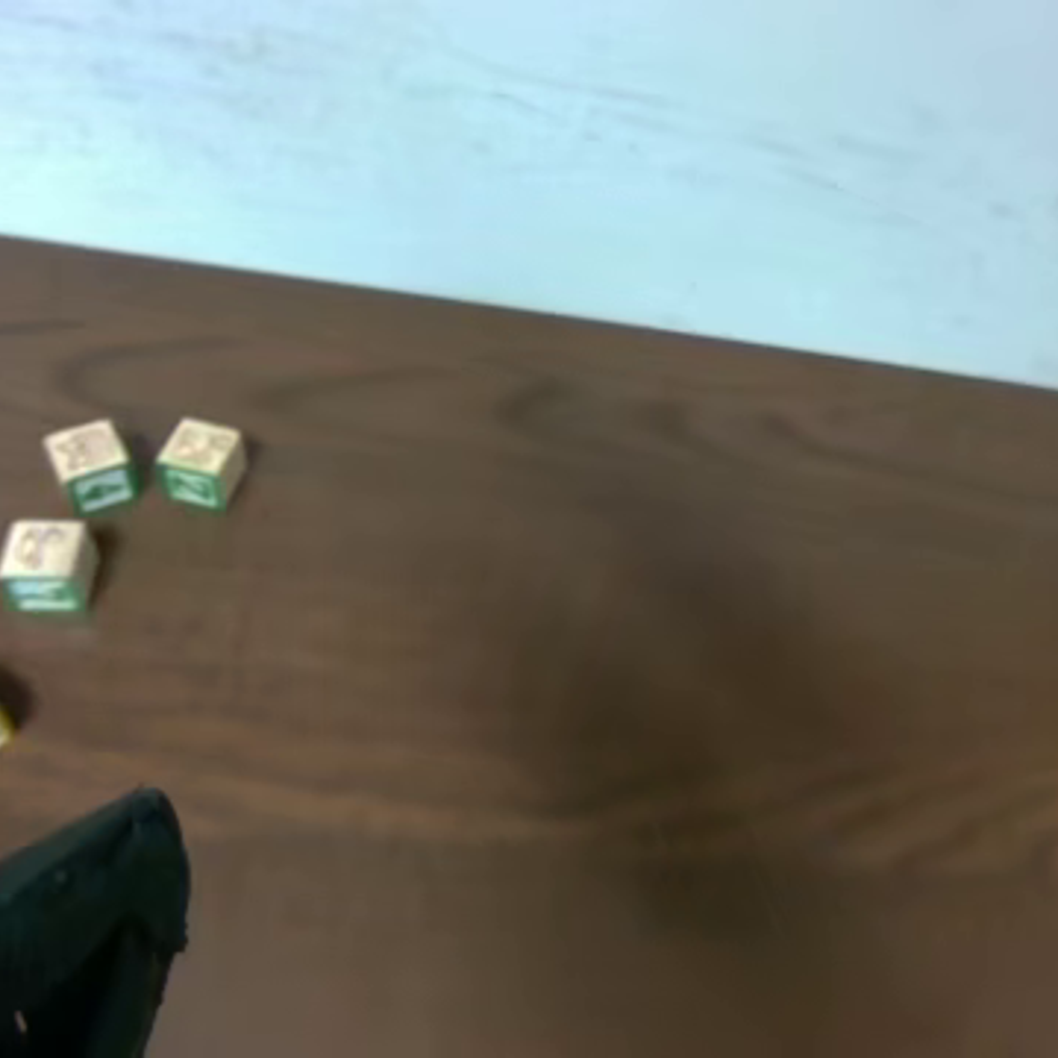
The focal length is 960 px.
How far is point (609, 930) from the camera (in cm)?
40.1
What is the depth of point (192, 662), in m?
0.434
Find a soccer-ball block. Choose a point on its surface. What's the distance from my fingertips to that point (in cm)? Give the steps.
Where the fingertips would meet: pixel (639, 875), depth ~ 9.5 cm
Soccer-ball block: pixel (201, 456), depth ~ 46.8 cm
Ahead = object depth - fingertip depth = 46.8 - 9.5 = 37.3 cm
Right of the fingertips ~ -21.6 cm
Down from the fingertips ~ -6.8 cm
Distance = sqrt(ahead**2 + right**2 + down**2) = sqrt(37.3**2 + (-21.6)**2 + (-6.8)**2) = 43.6 cm
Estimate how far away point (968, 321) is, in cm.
64.1
